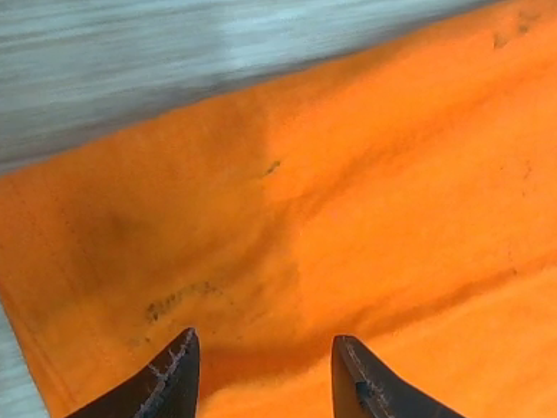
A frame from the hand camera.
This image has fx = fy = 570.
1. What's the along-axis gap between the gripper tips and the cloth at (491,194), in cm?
6.2
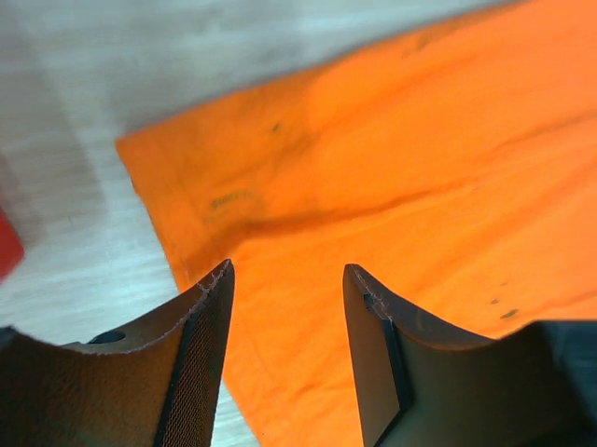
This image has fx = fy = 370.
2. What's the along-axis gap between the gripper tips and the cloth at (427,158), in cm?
8.5
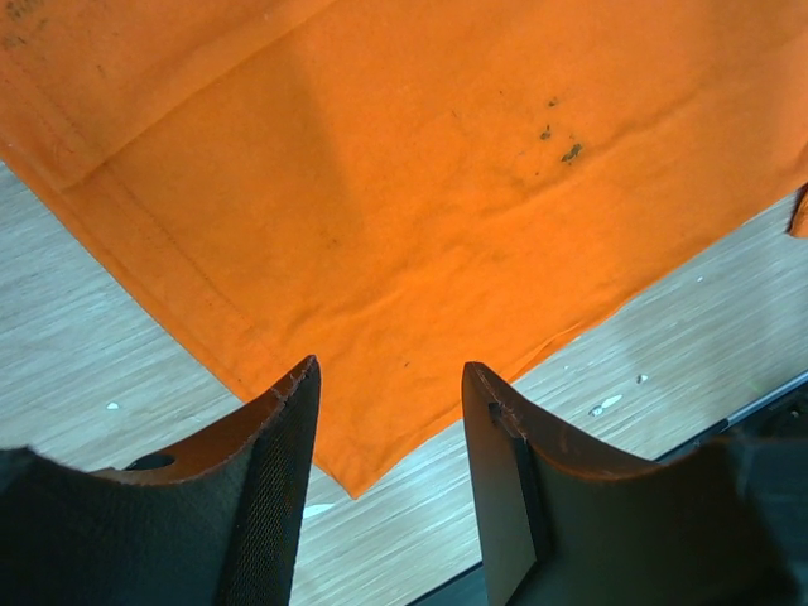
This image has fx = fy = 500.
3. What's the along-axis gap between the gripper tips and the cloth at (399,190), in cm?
10.9
